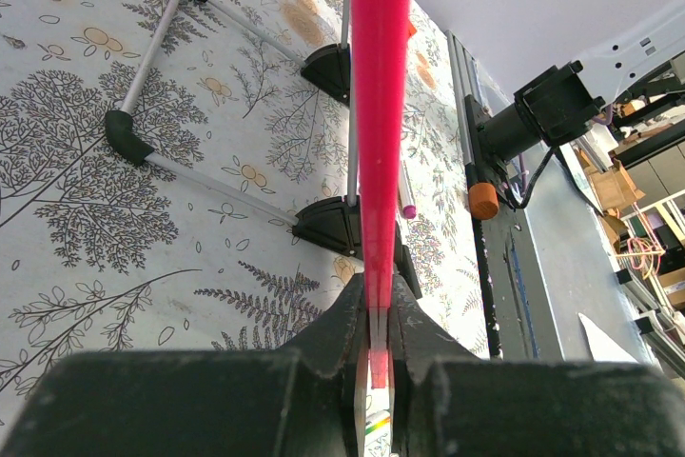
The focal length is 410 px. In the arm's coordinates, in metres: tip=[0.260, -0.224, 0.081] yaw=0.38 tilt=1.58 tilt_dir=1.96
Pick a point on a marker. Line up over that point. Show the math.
Marker: at (407, 207)
Where the gripper would land: (270, 348)
Error right in the image ~ 0.091 m
Error up in the image ~ 0.148 m
Image right, in the arm's axes = (cos(yaw), sin(yaw)) = (cos(0.38), sin(0.38)) = (0.929, 0.371)
Image up, in the arm's axes = (-sin(yaw), cos(yaw)) = (-0.371, 0.929)
Move = error right * image right + error up * image up = 0.091 * (0.929, 0.371) + 0.148 * (-0.371, 0.929) = (0.030, 0.171) m
New position = tip + move = (0.260, -0.224) + (0.030, 0.171) = (0.290, -0.053) m
Distance to move = sqrt(0.030**2 + 0.171**2) = 0.174 m
Lined up already (within 0.02 m)? 0.174 >= 0.02, so no
